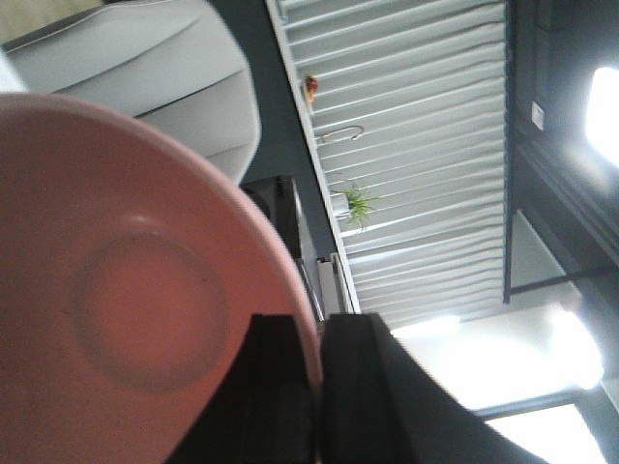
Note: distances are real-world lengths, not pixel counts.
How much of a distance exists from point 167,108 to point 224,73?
145 mm

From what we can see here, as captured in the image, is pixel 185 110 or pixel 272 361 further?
pixel 185 110

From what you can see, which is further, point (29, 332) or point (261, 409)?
point (29, 332)

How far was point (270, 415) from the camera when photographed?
0.267 feet

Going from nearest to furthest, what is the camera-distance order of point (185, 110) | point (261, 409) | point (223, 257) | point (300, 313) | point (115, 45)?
point (261, 409) < point (300, 313) < point (223, 257) < point (115, 45) < point (185, 110)

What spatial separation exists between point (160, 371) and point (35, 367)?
42 mm

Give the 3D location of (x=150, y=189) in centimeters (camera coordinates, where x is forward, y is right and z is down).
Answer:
(15.1, -4.9, -1.0)

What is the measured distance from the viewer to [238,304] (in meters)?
0.162

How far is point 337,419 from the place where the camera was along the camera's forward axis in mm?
86

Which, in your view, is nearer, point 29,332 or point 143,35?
point 29,332

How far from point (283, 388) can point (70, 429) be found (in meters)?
0.114

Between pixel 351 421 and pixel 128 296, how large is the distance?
113mm

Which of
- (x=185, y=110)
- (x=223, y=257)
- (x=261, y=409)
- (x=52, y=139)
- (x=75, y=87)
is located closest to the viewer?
(x=261, y=409)

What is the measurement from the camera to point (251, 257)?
147 millimetres

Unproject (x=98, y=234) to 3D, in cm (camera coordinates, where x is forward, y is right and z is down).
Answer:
(16.7, -7.2, 0.5)

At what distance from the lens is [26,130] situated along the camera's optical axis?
0.131m

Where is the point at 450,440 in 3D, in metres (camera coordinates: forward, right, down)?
(0.072, 0.021, 0.033)

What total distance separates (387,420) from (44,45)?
0.902 meters

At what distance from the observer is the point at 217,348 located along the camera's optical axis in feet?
0.549

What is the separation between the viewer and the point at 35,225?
0.158 m

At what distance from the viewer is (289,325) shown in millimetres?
108

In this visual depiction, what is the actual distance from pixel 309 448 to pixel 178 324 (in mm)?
105

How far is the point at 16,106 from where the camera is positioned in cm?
12.4
